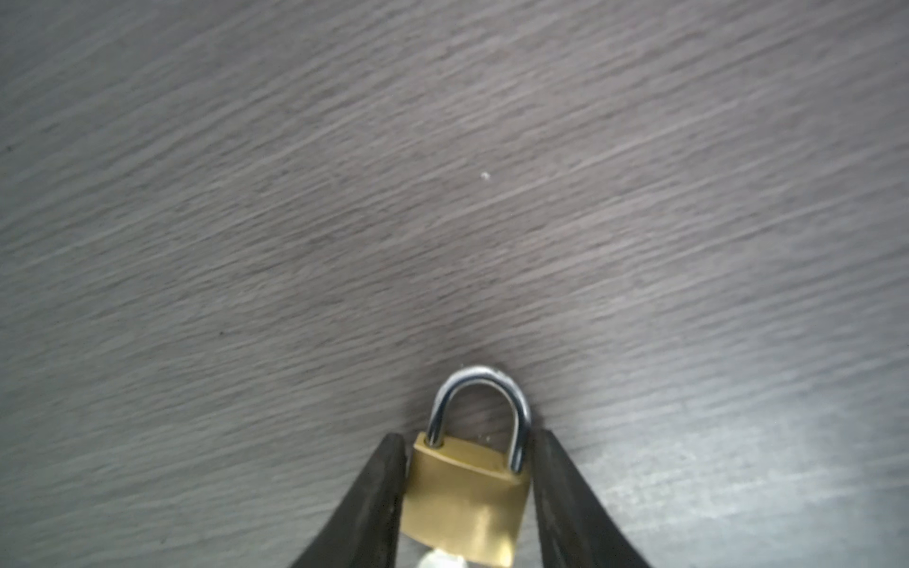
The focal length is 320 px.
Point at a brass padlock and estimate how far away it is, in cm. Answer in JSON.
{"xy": [468, 486], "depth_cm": 8.7}
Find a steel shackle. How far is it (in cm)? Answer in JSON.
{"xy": [475, 375], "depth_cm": 9.6}
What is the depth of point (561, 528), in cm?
6.8
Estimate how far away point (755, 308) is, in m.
0.09
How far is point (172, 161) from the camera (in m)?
0.11
